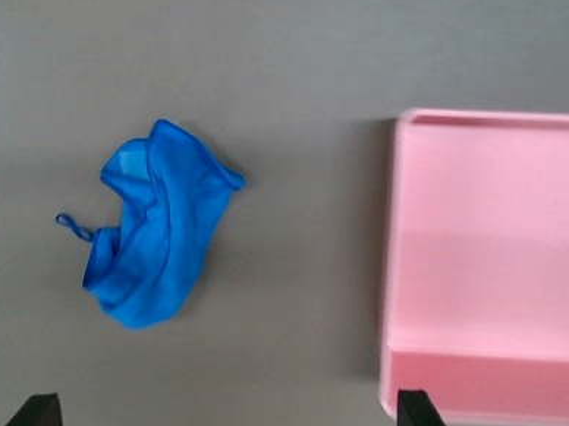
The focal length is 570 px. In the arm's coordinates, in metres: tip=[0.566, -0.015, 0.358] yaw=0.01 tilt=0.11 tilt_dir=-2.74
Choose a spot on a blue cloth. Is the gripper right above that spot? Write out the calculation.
Blue cloth: at (173, 186)
Spot straight below the gripper: (293, 197)
Error right in the image ≈ -0.104 m
Error up in the image ≈ 0.014 m
Image right, in the arm's axes = (cos(yaw), sin(yaw)) = (cos(0.01), sin(0.01)) = (1.000, 0.010)
Image up, in the arm's axes = (-sin(yaw), cos(yaw)) = (-0.010, 1.000)
Move = error right × image right + error up × image up = -0.104 × (1.000, 0.010) + 0.014 × (-0.010, 1.000) = (-0.104, 0.013) m
Goal = tip + move = (0.566, -0.015) + (-0.104, 0.013) = (0.462, -0.002) m
Length of the move = √((-0.104)² + 0.013²) = 0.105 m
Lined up (within 0.02 m)? 0.105 ≥ 0.02, so no
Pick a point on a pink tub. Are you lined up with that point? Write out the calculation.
Pink tub: at (559, 284)
Spot straight below the gripper: (293, 197)
Error right in the image ≈ 0.240 m
Error up in the image ≈ -0.080 m
Image right, in the arm's axes = (cos(yaw), sin(yaw)) = (cos(0.01), sin(0.01)) = (1.000, 0.010)
Image up, in the arm's axes = (-sin(yaw), cos(yaw)) = (-0.010, 1.000)
Move = error right × image right + error up × image up = 0.240 × (1.000, 0.010) + (-0.080) × (-0.010, 1.000) = (0.241, -0.078) m
Goal = tip + move = (0.566, -0.015) + (0.241, -0.078) = (0.807, -0.093) m
Length of the move = √(0.241² + (-0.078)²) = 0.253 m
Lined up (within 0.02 m)? 0.253 ≥ 0.02, so no
